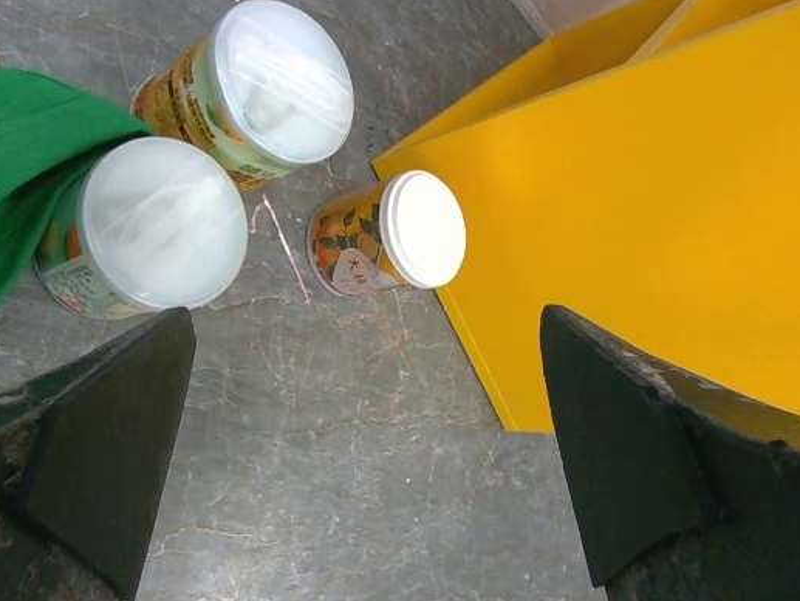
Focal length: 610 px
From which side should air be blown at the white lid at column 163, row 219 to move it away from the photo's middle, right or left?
right

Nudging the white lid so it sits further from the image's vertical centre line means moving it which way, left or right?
left

